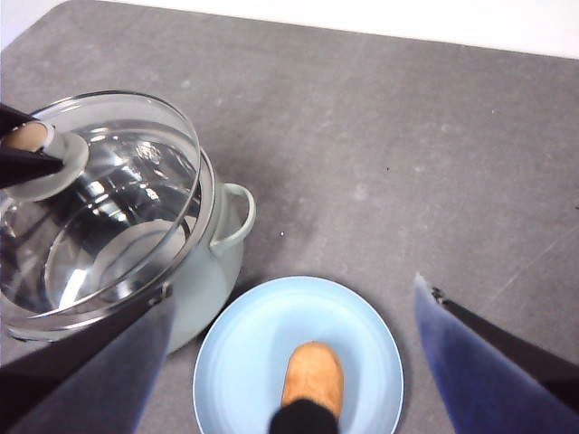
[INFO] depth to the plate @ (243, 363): 41.8 cm.
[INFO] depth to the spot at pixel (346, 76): 65.1 cm.
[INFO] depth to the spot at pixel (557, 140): 53.6 cm.
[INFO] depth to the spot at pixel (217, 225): 37.7 cm.
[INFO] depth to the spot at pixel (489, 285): 44.1 cm.
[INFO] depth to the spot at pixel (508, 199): 49.6 cm.
